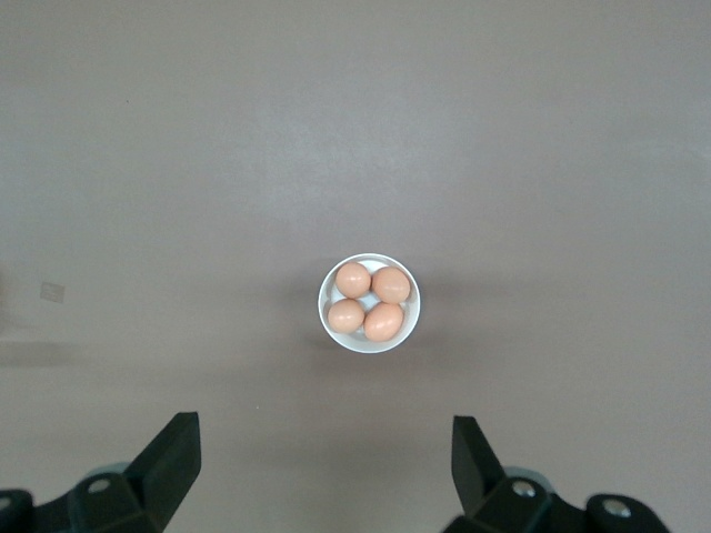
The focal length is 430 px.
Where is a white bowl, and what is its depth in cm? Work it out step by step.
Location: (373, 261)
Endpoints: (318, 303), (419, 303)
Size in the image = 419 - 318 = 101 px
Real size ≈ 12.1 cm
Distance = focal length · real size / size in the image = 430 · 12.1 / 101 = 51.5 cm
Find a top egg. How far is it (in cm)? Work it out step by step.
Location: (351, 277)
Endpoints: (353, 262), (353, 298)
Size in the image = 298 - 262 = 36 px
Real size ≈ 4.1 cm
Distance = focal length · real size / size in the image = 430 · 4.1 / 36 = 49.0 cm
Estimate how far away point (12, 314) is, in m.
0.554
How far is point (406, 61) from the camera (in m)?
0.514
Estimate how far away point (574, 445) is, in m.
0.577
